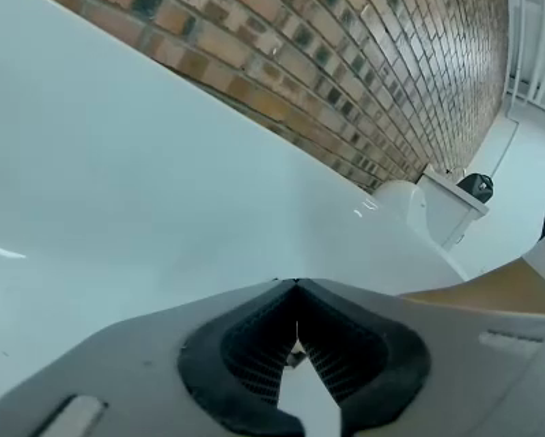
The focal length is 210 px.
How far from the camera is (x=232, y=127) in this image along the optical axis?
1.235ft

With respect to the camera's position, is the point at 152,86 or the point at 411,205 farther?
the point at 411,205

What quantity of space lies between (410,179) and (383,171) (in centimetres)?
42.3

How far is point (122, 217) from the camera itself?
352 millimetres

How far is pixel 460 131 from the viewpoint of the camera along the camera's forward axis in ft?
3.764

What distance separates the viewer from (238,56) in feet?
1.046

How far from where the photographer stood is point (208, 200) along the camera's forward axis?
0.441 m

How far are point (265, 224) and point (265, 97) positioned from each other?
1.008 feet

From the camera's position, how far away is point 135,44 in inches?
9.17

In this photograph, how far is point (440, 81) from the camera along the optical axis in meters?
0.632

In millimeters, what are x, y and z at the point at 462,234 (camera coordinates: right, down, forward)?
(1172, 166, 1023)

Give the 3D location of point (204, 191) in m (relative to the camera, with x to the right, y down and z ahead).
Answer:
(-0.144, -0.053, 0.424)

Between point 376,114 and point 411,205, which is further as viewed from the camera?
point 411,205

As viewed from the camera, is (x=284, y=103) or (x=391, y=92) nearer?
(x=284, y=103)

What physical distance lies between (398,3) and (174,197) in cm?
79.0

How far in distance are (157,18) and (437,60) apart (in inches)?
39.55

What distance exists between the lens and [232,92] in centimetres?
37.0

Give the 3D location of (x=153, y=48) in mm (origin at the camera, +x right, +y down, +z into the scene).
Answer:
(-215, -278, 250)

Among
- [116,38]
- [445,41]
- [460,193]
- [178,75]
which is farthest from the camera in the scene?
[460,193]

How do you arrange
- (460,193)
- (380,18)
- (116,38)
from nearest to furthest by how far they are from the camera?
(116,38) < (380,18) < (460,193)

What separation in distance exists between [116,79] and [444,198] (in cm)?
158.6

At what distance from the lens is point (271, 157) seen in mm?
454

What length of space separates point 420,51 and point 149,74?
0.850 metres
